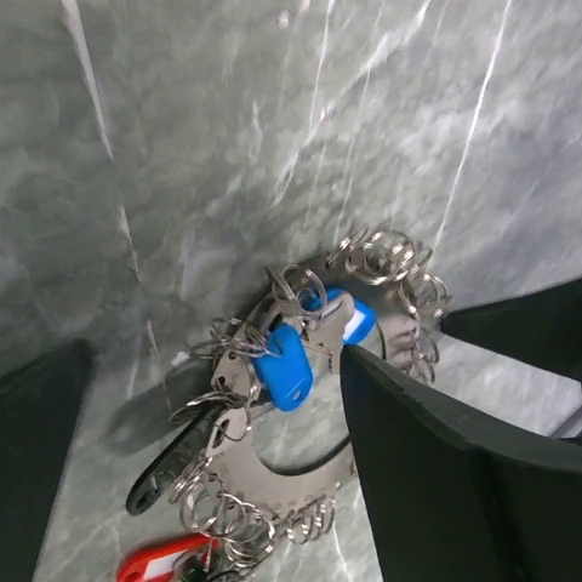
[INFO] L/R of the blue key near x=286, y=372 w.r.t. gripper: Right.
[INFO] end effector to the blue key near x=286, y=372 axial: 1.7 cm.
